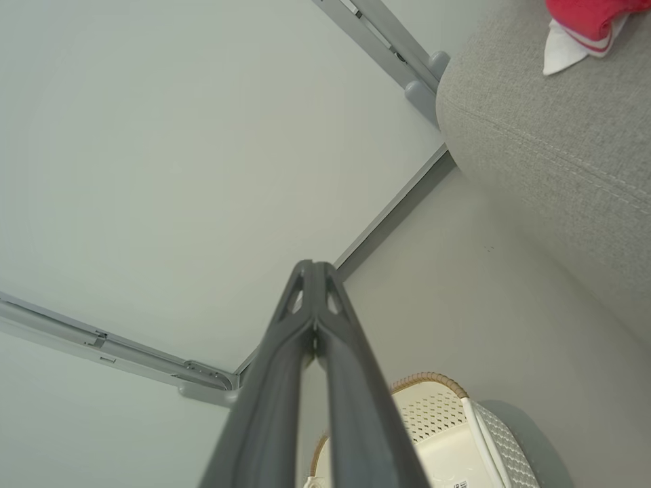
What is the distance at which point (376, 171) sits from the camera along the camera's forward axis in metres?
0.771

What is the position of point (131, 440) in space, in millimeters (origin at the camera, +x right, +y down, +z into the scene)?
(-429, 438, 698)

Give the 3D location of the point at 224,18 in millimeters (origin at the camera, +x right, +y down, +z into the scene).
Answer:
(-179, -402, 570)

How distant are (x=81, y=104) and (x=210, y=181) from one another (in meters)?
0.281

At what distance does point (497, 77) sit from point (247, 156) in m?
0.517

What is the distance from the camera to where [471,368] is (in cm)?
55.2

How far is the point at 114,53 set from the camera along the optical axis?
565 millimetres

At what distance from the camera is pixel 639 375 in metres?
0.390

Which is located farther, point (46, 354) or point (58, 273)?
point (58, 273)

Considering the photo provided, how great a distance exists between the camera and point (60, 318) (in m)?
0.820

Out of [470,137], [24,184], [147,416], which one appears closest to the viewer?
[470,137]

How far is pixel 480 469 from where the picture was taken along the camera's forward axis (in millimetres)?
456

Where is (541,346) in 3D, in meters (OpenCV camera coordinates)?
(0.308, 0.146, 0.487)

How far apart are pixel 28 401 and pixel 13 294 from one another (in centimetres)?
31.7

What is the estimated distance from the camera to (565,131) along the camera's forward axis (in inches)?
9.08

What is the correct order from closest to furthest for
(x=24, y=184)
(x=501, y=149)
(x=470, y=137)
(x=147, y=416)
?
1. (x=501, y=149)
2. (x=470, y=137)
3. (x=24, y=184)
4. (x=147, y=416)

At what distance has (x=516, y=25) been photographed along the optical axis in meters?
0.298

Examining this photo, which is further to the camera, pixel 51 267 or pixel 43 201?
pixel 51 267

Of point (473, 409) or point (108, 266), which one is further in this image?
point (108, 266)

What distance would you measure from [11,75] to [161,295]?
1.846 ft

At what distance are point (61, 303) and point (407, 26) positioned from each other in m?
1.041

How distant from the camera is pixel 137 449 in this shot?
2.267ft

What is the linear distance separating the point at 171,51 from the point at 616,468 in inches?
34.55
